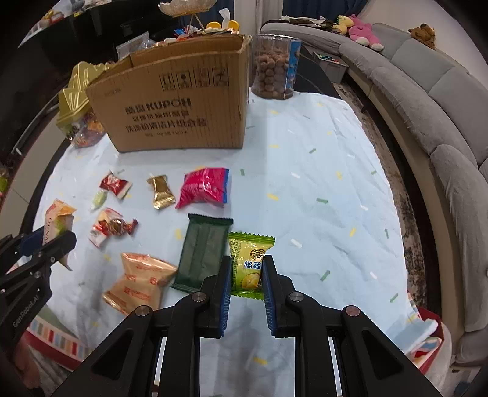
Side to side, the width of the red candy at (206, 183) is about 0.038 meters.
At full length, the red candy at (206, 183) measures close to 0.055 meters.
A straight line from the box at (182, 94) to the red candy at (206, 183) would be 0.117 meters long.
